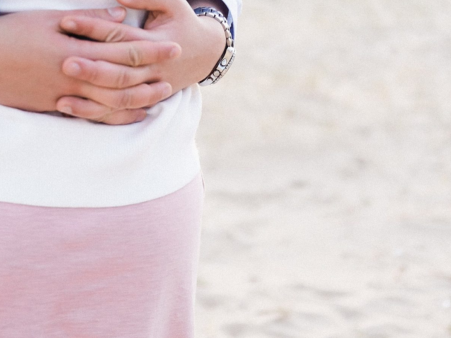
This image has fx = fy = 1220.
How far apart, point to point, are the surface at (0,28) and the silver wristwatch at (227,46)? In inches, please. Best guess: 10.1 in.
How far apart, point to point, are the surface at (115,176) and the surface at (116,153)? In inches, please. Best guess: 0.8 in.
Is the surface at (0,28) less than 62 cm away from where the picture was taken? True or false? false
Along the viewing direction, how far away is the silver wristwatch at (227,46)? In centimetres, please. Somewhere near 110.6 cm.
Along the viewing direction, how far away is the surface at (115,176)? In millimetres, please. I'd say 959 mm.
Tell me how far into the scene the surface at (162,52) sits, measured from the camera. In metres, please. Estimated at 0.961 m.
